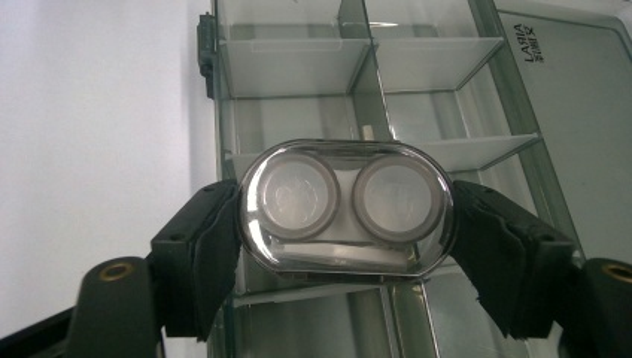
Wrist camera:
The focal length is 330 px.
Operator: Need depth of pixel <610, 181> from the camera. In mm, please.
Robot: 176
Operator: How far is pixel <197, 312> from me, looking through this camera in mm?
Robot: 67
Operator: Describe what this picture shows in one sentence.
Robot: A black two-fingered gripper holds a clear, rounded case with two round white lids inside, above an open divided plastic box on a white surface.
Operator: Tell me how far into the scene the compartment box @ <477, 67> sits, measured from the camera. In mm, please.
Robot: 162
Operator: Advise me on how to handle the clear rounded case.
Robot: Grip it gently by its sides and keep it level so it doesn't crack or spill.
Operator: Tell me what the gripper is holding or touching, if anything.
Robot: A clear rounded case.
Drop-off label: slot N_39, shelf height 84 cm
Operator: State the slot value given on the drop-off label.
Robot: N_39
